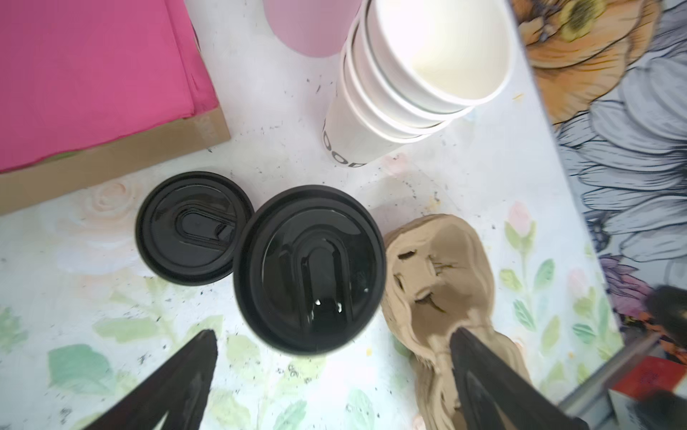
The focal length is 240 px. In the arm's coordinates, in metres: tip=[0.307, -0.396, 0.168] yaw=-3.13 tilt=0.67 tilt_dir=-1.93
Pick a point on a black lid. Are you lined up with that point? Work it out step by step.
Black lid: pixel (308, 268)
Spot straight below the gripper: (318, 318)
Gap right in the image ~ -0.006 m
Gap up in the image ~ 0.025 m
Image right, in the arm's axes = (cos(yaw), sin(yaw)) = (cos(-3.13), sin(-3.13)) = (-1.000, -0.012)
Image up, in the arm's axes = (-sin(yaw), cos(yaw)) = (0.012, -1.000)
Move = gap right * image right + gap up * image up = -0.006 * (-1.000, -0.012) + 0.025 * (0.012, -1.000) = (0.006, -0.025) m
Target = tip + move = (0.307, -0.396) + (0.006, -0.025) = (0.313, -0.421) m
Length of the move = sqrt(0.006**2 + (-0.025)**2) = 0.026 m
Lined up (within 0.02 m)? 0.026 >= 0.02, so no
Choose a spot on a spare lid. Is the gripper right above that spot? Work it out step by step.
Spare lid: pixel (193, 227)
Spot straight below the gripper: (318, 318)
Gap right in the image ~ -0.084 m
Gap up in the image ~ 0.050 m
Image right, in the arm's axes = (cos(yaw), sin(yaw)) = (cos(-3.13), sin(-3.13)) = (-1.000, -0.012)
Image up, in the arm's axes = (-sin(yaw), cos(yaw)) = (0.012, -1.000)
Move = gap right * image right + gap up * image up = -0.084 * (-1.000, -0.012) + 0.050 * (0.012, -1.000) = (0.085, -0.049) m
Target = tip + move = (0.307, -0.396) + (0.085, -0.049) = (0.392, -0.445) m
Length of the move = sqrt(0.085**2 + (-0.049)**2) = 0.098 m
Lined up (within 0.02 m)? 0.098 >= 0.02, so no
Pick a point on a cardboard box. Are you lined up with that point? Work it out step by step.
Cardboard box: pixel (112, 168)
Spot straight below the gripper: (318, 318)
Gap right in the image ~ -0.150 m
Gap up in the image ~ 0.096 m
Image right, in the arm's axes = (cos(yaw), sin(yaw)) = (cos(-3.13), sin(-3.13)) = (-1.000, -0.012)
Image up, in the arm's axes = (-sin(yaw), cos(yaw)) = (0.012, -1.000)
Move = gap right * image right + gap up * image up = -0.150 * (-1.000, -0.012) + 0.096 * (0.012, -1.000) = (0.151, -0.094) m
Target = tip + move = (0.307, -0.396) + (0.151, -0.094) = (0.458, -0.490) m
Length of the move = sqrt(0.151**2 + (-0.094)**2) = 0.178 m
Lined up (within 0.02 m)? 0.178 >= 0.02, so no
